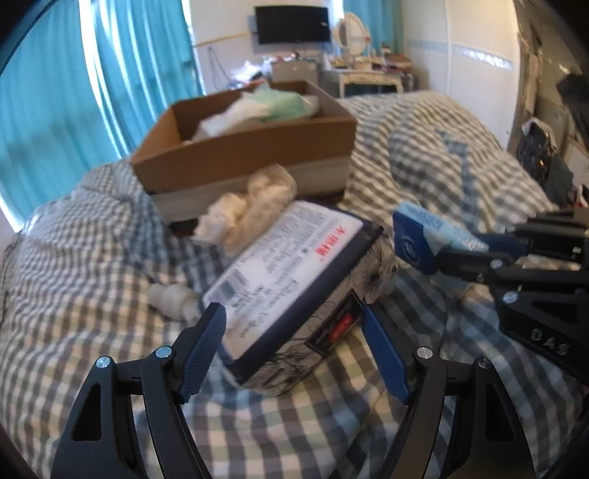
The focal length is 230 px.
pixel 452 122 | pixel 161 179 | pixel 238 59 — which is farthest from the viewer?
pixel 238 59

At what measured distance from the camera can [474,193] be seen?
174mm

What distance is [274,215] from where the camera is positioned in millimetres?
181

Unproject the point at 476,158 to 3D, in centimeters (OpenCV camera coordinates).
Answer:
(23.0, -11.2, 19.7)

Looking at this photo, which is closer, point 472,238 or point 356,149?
point 472,238

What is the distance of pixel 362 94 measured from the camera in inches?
75.77

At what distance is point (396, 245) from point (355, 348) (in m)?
0.084

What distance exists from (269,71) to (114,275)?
73.30 inches

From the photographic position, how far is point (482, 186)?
170 millimetres

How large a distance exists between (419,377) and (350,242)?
0.077 m

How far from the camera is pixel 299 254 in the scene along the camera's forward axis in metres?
0.132

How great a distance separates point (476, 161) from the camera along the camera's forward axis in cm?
19.4

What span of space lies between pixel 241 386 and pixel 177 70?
2.347m

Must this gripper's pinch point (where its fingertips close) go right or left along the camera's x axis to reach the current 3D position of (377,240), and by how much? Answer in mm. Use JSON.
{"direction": "right", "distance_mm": 47}

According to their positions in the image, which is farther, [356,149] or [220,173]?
[356,149]

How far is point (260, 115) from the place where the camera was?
220mm

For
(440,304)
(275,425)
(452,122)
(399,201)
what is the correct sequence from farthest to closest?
(452,122), (399,201), (440,304), (275,425)

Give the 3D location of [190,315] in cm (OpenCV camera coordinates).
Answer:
(-8.6, 5.7, 17.5)

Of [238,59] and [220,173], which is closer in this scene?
[220,173]

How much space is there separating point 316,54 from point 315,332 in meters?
2.458

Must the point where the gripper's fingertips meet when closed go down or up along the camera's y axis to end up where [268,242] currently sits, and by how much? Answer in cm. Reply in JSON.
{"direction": "up", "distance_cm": 3.9}

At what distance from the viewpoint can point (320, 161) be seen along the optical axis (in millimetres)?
212

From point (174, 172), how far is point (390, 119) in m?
0.356

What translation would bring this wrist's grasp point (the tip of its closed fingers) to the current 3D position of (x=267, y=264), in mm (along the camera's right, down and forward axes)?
(-14, -25, 8)

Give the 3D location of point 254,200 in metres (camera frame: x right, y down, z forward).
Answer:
(-0.031, -0.041, 0.187)

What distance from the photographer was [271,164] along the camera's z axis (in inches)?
7.84

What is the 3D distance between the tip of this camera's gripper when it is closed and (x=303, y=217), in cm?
6.0
